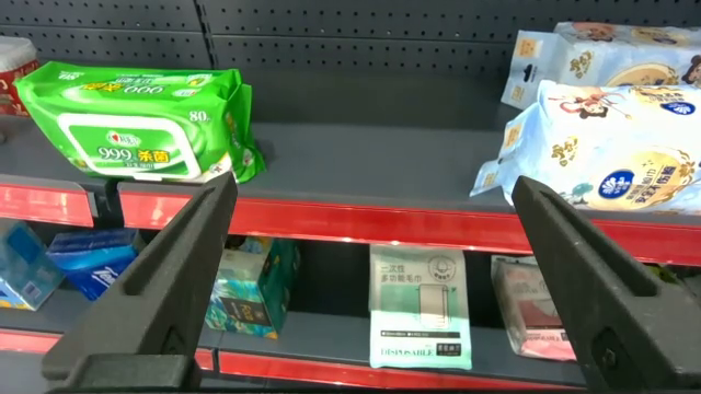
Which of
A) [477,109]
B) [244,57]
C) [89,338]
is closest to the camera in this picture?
[89,338]

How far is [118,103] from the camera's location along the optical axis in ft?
1.02

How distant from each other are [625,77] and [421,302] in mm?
432

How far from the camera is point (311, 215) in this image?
1.193 feet

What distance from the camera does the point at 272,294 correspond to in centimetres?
61.1

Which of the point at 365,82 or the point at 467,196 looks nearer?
the point at 467,196

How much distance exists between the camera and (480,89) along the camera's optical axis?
20.64 inches

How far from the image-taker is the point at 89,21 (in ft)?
1.85

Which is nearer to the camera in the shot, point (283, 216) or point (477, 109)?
point (283, 216)

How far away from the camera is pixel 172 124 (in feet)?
1.04

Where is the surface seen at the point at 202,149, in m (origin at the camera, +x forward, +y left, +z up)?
(0.339, 0.139, 0.052)

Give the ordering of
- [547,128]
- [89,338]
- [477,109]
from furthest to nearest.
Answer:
[477,109] → [547,128] → [89,338]

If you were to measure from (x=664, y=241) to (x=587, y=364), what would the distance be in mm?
332

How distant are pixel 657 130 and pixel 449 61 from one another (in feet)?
1.08

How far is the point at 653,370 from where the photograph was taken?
6.9 cm

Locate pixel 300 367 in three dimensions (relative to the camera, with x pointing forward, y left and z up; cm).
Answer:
(63.4, 8.7, -28.5)

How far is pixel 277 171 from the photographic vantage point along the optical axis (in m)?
0.39

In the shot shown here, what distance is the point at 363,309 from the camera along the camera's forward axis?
710 millimetres

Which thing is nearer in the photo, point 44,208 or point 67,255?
point 44,208

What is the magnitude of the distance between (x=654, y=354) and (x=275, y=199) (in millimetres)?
326

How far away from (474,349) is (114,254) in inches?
26.19

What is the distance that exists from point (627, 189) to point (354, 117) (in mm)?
301

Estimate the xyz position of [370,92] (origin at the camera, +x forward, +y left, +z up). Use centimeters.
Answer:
(52.1, -3.0, 16.3)
